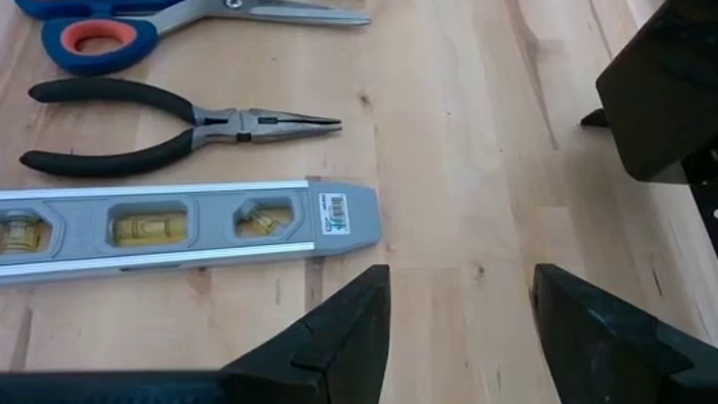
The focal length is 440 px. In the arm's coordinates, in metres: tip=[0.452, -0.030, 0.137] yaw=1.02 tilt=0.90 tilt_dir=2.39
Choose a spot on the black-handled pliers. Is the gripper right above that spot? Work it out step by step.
Black-handled pliers: pixel (222, 126)
Spot straight below the gripper: (374, 369)
Offset right in the picture ≈ -0.097 m
Offset up in the picture ≈ 0.121 m
Picture right, in the arm's axes = (cos(yaw), sin(yaw)) = (cos(1.02), sin(1.02)) = (0.523, 0.852)
Picture up, in the arm's axes = (-sin(yaw), cos(yaw)) = (-0.852, 0.523)
Move = offset right × picture right + offset up × picture up = -0.097 × (0.523, 0.852) + 0.121 × (-0.852, 0.523) = (-0.154, -0.019) m
New position = tip + move = (0.452, -0.030) + (-0.154, -0.019) = (0.298, -0.049) m
Length of the move = √((-0.154)² + (-0.019)²) = 0.155 m
Lined up (within 0.02 m)? 0.155 ≥ 0.02, so no
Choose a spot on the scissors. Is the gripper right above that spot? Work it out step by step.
Scissors: pixel (131, 18)
Spot straight below the gripper: (374, 369)
Offset right in the picture ≈ -0.160 m
Offset up in the picture ≈ 0.184 m
Picture right, in the arm's axes = (cos(yaw), sin(yaw)) = (cos(1.02), sin(1.02)) = (0.523, 0.852)
Picture up, in the arm's axes = (-sin(yaw), cos(yaw)) = (-0.852, 0.523)
Move = offset right × picture right + offset up × picture up = -0.160 × (0.523, 0.852) + 0.184 × (-0.852, 0.523) = (-0.240, -0.040) m
New position = tip + move = (0.452, -0.030) + (-0.240, -0.040) = (0.212, -0.070) m
Length of the move = √((-0.240)² + (-0.040)²) = 0.243 m
Lined up (within 0.02 m)? 0.243 ≥ 0.02, so no
